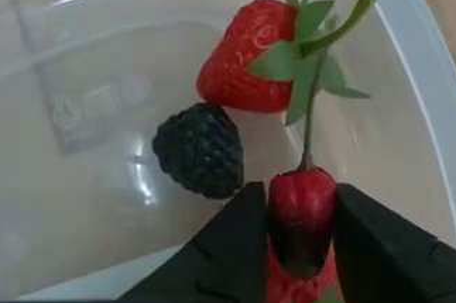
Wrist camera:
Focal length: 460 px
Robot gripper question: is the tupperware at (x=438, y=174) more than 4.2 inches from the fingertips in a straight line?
nope
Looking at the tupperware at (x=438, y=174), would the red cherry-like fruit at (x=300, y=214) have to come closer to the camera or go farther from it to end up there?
farther
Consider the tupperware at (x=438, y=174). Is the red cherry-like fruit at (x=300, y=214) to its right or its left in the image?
left
